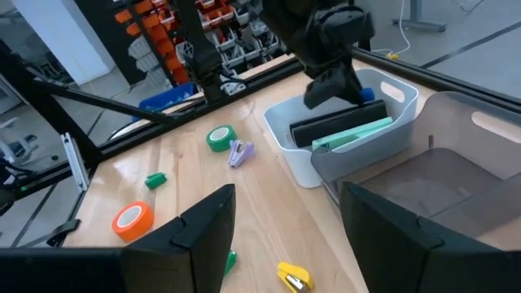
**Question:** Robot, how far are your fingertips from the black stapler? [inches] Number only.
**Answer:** 12.5

